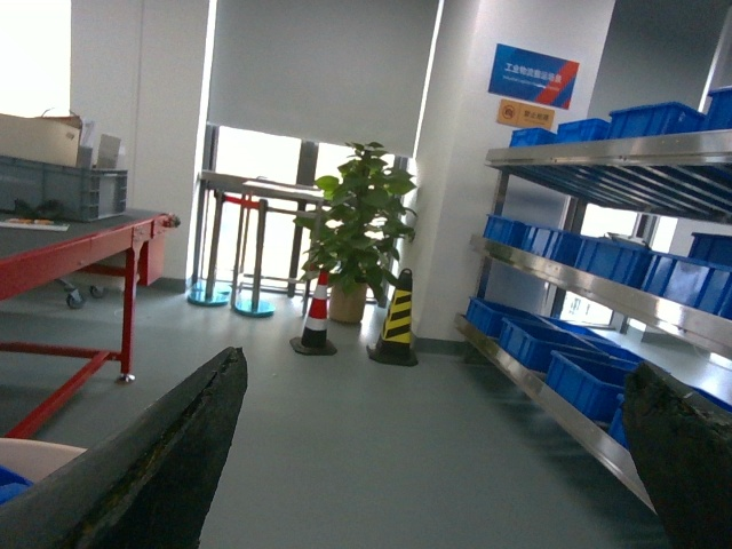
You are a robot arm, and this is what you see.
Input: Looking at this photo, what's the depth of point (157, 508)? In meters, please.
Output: 0.071 m
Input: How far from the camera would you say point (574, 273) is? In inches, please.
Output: 81.5 in
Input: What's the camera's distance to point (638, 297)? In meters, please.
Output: 1.670 m
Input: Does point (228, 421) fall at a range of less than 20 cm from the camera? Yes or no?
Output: yes
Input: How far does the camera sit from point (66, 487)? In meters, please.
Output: 0.065 m
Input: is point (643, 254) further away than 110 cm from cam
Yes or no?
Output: yes
